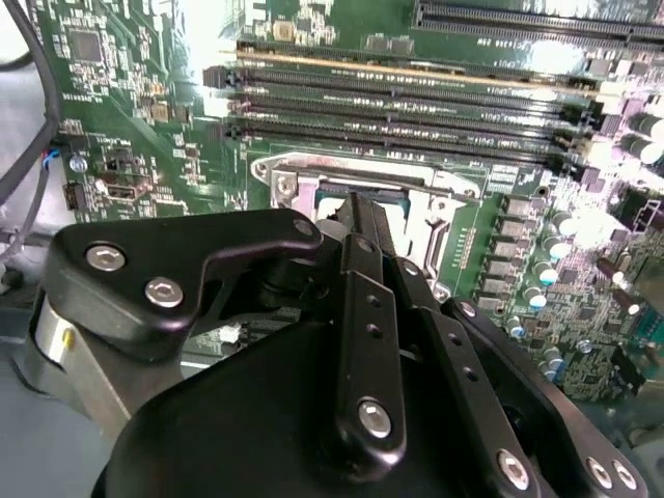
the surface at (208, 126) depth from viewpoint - 18 centimeters.
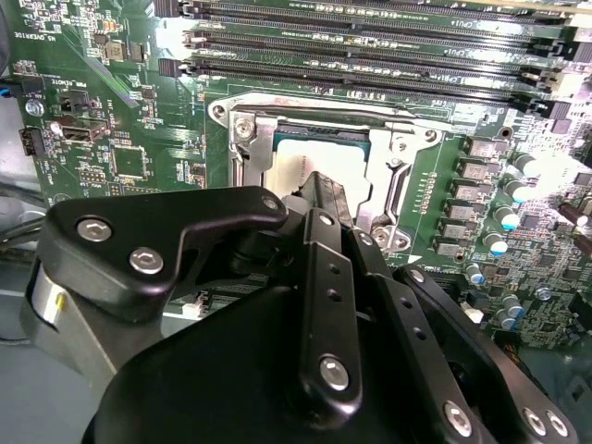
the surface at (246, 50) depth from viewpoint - 15 centimeters.
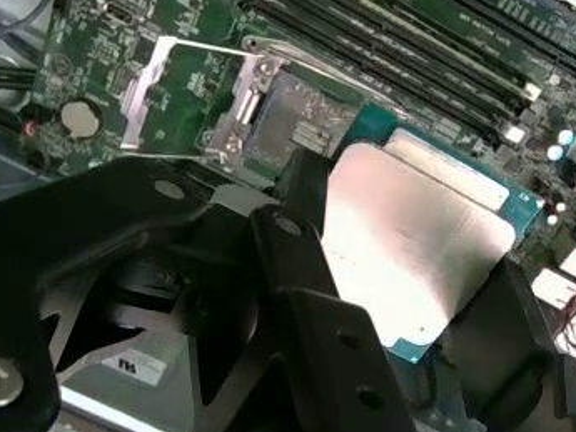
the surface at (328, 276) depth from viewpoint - 10 centimeters.
